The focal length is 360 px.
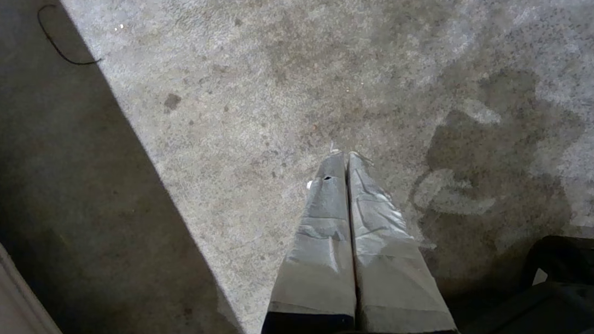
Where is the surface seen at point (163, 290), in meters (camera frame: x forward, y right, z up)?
(0.550, -0.208, -0.194)

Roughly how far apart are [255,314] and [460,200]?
1.161 feet

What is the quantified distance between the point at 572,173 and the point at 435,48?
26.0 centimetres

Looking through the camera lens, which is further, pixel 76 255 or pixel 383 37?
pixel 76 255

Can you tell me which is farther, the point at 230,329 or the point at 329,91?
the point at 230,329

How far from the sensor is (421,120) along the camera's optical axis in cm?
47.2

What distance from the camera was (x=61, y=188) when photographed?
531mm

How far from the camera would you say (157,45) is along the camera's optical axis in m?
0.482

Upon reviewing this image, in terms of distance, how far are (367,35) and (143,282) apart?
491mm

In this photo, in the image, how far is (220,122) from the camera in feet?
1.623

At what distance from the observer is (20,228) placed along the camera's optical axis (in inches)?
21.56

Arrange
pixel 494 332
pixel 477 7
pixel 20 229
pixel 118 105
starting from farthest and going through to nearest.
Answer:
pixel 20 229
pixel 118 105
pixel 477 7
pixel 494 332

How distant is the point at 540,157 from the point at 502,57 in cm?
14.7

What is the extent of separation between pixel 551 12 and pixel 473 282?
1.251 ft

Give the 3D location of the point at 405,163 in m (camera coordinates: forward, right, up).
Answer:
(0.485, 0.151, 0.005)

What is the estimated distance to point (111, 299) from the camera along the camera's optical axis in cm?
56.0

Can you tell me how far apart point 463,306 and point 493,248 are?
0.319ft

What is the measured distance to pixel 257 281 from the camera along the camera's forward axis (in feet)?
1.757

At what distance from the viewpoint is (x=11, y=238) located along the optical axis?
1.811 ft

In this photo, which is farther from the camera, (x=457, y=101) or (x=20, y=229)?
(x=20, y=229)

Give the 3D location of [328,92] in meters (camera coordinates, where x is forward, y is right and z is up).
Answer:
(0.475, 0.044, 0.100)

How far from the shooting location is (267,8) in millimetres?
462

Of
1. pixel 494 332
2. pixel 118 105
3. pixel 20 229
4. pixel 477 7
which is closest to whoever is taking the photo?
pixel 494 332
